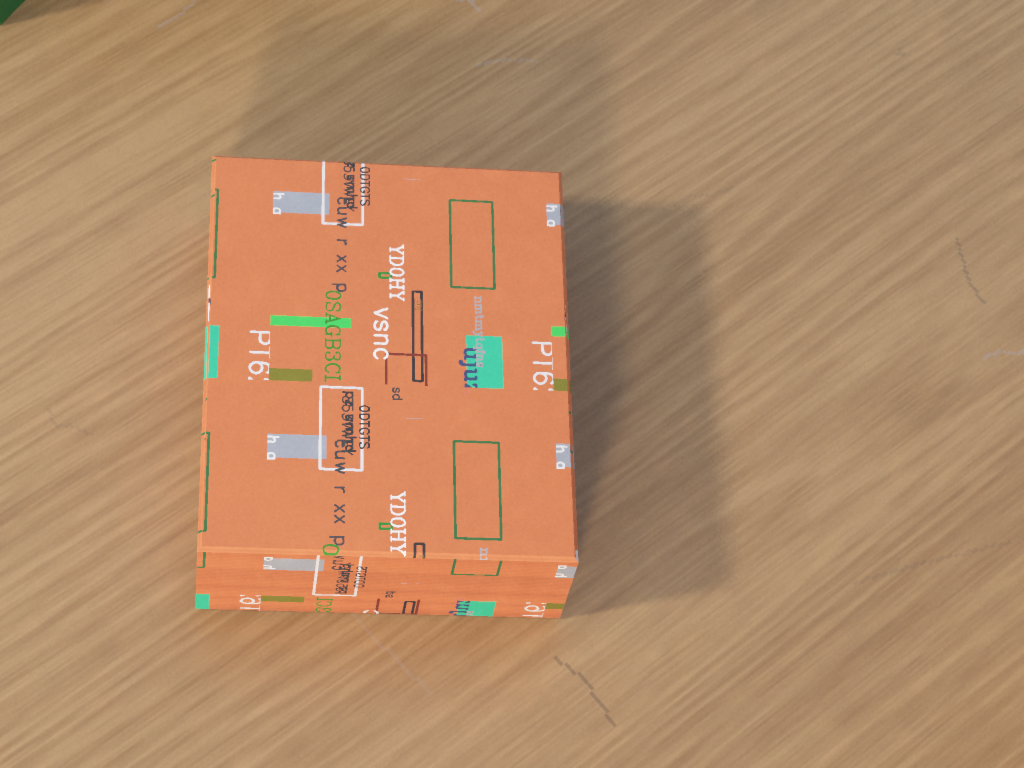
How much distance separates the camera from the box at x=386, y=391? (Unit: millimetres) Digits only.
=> 478
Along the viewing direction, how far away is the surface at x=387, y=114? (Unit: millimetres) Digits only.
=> 542
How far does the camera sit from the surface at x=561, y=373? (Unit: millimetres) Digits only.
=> 485
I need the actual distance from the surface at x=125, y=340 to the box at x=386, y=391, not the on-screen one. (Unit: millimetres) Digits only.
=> 62
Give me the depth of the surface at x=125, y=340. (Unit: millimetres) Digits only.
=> 507
